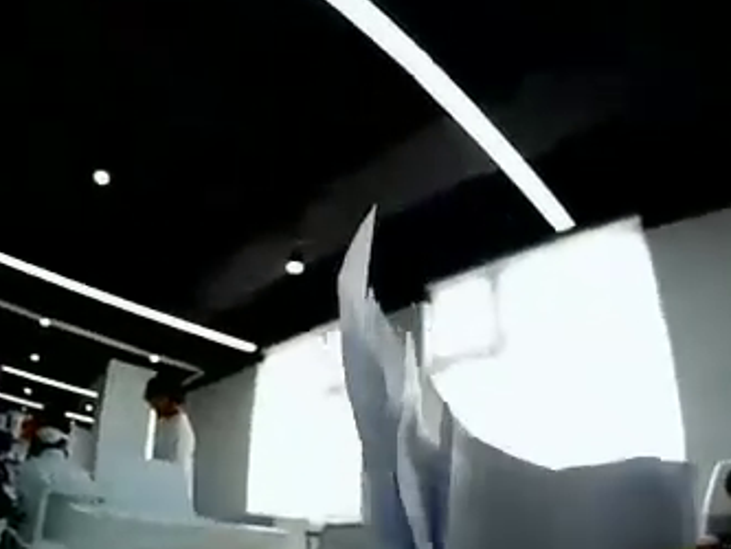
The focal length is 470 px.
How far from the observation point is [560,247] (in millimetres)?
2910

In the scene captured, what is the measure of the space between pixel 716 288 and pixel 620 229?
2.522ft

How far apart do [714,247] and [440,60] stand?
181.9 cm

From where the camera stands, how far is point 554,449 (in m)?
2.345

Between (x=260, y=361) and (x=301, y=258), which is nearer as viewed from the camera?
(x=301, y=258)

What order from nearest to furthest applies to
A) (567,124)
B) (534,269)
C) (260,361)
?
(567,124) < (534,269) < (260,361)

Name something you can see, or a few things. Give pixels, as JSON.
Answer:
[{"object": "papers", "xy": [479, 497]}]

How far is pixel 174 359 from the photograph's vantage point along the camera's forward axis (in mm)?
5642

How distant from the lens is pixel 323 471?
3.674 m

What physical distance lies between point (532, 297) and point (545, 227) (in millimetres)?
544

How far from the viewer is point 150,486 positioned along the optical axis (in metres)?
0.919

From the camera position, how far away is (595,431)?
7.238ft

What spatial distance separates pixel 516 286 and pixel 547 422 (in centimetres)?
98.4

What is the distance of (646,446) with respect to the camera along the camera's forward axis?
194.9cm

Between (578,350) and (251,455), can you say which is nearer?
(578,350)

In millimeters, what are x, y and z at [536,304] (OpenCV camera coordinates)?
(1107, 175, 2865)

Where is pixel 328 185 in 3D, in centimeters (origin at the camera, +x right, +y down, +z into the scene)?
(-26.4, -60.8, 312.6)

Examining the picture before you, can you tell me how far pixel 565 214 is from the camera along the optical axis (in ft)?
8.161
